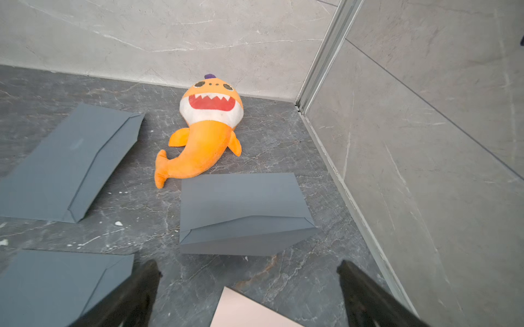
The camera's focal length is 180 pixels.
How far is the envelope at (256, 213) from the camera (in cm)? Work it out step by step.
True size: about 21.8 cm
Edges: (180, 215), (310, 213)
Size in pixels = sqrt((310 - 180)^2 + (215 - 213)^2) = 130 px
Depth = focal length * true size / size in pixels = 180 * 21.8 / 130 = 30.2 cm
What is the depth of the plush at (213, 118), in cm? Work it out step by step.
True size: about 18.0 cm
Edges: (188, 177), (229, 84)
Size in pixels = sqrt((229 - 188)^2 + (177 - 84)^2) = 102 px
Depth = focal length * true size / size in pixels = 180 * 18.0 / 102 = 31.8 cm
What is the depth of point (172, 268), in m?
0.23
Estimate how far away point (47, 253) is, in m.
0.21
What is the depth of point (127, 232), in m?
0.24
